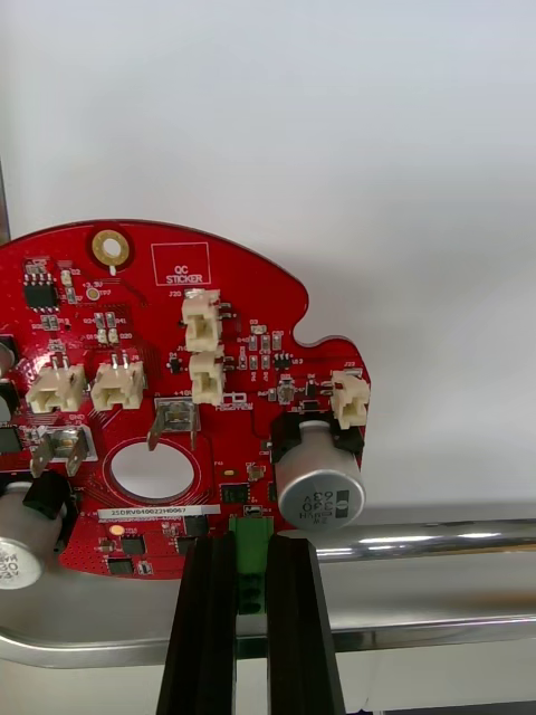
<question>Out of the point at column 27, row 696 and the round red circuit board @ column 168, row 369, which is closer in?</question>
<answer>the round red circuit board @ column 168, row 369</answer>
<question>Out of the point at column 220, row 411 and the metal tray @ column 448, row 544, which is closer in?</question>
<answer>the point at column 220, row 411</answer>
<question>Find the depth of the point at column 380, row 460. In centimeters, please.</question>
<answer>15.0 cm</answer>
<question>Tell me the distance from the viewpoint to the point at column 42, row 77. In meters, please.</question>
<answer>0.100 m</answer>
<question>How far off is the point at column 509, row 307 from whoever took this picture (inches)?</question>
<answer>5.2 in</answer>
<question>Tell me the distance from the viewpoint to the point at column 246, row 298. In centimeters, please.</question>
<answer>9.5 cm</answer>
